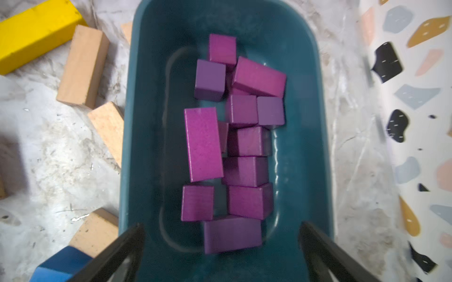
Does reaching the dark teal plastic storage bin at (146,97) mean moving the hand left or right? Left.
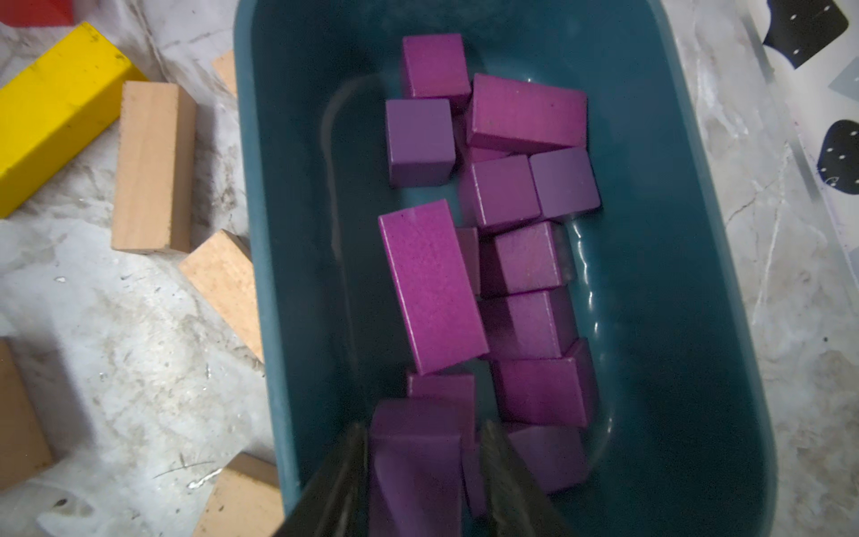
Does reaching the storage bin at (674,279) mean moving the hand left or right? Right.
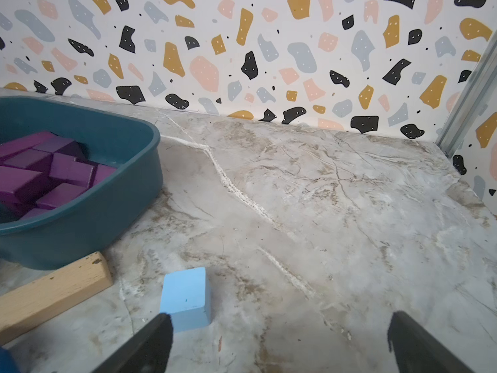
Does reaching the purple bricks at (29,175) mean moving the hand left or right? Left.
